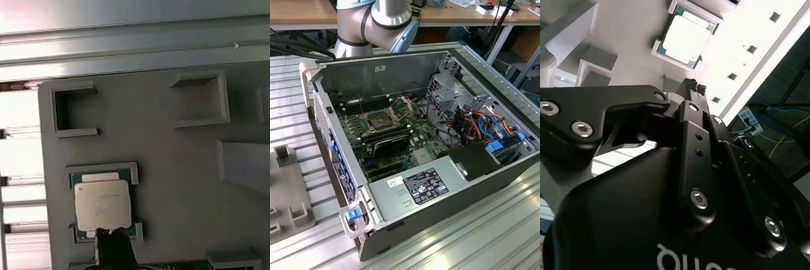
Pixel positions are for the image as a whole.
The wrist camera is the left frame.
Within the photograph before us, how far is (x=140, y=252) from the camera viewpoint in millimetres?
292

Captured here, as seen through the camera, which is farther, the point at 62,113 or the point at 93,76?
the point at 93,76

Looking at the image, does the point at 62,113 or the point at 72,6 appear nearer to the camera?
the point at 62,113

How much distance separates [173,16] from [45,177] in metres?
0.170

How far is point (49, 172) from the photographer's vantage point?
288 mm

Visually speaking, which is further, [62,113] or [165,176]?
[165,176]

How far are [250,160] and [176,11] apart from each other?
0.140 meters

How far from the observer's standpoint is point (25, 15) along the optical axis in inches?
11.46

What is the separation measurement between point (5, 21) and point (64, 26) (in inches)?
2.02

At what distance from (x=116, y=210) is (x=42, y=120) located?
0.311 ft

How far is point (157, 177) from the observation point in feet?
0.963

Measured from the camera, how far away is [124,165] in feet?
0.916

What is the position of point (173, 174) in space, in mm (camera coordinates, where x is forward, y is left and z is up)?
(294, -30, -32)

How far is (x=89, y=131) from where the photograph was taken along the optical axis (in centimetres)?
25.1

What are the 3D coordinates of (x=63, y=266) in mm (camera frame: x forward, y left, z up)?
(289, 59, -108)

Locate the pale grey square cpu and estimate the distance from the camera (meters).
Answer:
(102, 205), 0.275 meters

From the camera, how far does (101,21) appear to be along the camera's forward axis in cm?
29.5

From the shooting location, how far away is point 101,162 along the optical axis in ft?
0.953

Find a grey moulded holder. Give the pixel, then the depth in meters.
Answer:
(194, 183), 0.296 meters
